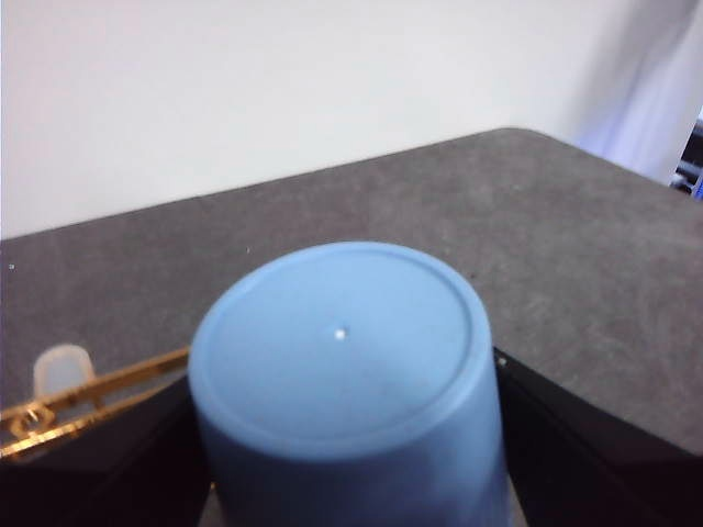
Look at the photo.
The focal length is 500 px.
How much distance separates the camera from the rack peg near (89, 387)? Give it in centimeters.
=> 15.2
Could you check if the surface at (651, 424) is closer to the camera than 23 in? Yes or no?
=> yes
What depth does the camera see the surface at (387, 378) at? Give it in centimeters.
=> 8.3
